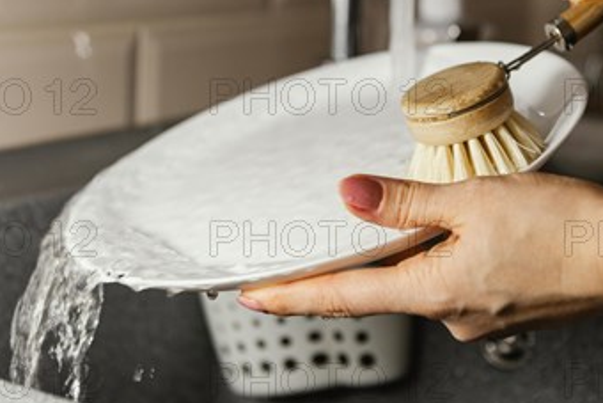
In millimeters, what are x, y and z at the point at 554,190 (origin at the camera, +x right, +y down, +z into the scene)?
(103, -4, 525)

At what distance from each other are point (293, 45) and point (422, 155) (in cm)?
52

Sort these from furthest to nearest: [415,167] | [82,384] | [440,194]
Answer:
[82,384] > [415,167] > [440,194]

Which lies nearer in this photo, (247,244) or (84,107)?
(247,244)

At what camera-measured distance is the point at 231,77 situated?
1.07 m

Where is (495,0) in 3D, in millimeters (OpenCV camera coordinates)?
(229, -236, 1507)

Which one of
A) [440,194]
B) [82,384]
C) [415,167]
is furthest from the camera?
[82,384]

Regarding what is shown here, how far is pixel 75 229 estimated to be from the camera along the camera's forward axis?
2.12ft

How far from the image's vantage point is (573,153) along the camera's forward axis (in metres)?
1.08

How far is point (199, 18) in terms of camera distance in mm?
1033

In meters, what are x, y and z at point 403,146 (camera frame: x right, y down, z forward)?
(0.06, -0.03, 0.71)

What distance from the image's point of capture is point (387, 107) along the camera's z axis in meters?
0.79

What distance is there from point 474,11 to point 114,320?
2.51ft

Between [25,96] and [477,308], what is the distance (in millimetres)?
455

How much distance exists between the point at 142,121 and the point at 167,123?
2 centimetres

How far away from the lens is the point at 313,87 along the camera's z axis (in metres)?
0.83

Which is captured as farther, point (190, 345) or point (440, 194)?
point (190, 345)

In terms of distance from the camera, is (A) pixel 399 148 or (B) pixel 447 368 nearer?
(A) pixel 399 148

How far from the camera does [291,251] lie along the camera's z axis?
608 millimetres

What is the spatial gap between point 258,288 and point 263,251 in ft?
0.13

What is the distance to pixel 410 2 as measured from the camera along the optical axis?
0.84 m

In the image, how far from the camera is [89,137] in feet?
3.12

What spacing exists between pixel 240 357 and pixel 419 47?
242 mm
